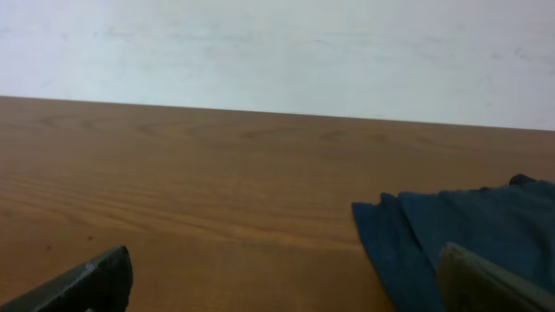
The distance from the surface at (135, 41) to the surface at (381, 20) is 17.7 inches.
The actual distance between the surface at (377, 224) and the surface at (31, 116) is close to 25.9 inches.
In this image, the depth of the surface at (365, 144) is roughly 20.2 inches.
